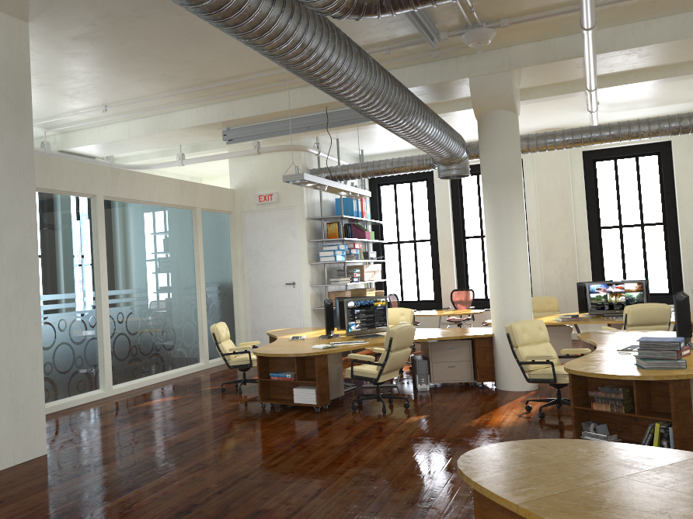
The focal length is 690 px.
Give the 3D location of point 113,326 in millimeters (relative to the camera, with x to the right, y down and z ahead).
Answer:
(-3554, 1050, 10183)

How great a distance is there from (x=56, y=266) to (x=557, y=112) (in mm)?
9620

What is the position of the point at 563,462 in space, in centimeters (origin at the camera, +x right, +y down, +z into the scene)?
(99, 95, 348)

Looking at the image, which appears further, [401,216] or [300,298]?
[401,216]

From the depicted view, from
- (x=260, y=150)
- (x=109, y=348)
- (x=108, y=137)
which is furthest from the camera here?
(x=260, y=150)

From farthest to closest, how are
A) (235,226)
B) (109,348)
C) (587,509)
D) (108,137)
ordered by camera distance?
(235,226) > (108,137) > (109,348) > (587,509)

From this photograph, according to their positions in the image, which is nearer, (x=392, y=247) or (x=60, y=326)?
(x=60, y=326)

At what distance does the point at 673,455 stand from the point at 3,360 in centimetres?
534

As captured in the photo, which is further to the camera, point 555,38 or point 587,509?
point 555,38

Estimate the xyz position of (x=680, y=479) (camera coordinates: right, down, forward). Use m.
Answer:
(1.37, 0.92, 3.21)

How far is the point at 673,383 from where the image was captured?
6016 mm

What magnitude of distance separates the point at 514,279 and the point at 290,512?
553cm

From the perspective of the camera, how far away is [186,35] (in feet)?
24.7

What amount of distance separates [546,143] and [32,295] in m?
8.58

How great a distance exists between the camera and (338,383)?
9031mm

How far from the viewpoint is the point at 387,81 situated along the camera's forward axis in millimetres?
7107

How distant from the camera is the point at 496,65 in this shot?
9354mm

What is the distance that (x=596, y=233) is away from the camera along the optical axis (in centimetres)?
1576

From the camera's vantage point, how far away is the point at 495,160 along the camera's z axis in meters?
9.64

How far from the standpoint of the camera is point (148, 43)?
7625 millimetres

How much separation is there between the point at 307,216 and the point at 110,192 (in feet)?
15.0

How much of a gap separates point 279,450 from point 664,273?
1889 cm

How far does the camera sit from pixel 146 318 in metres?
11.0
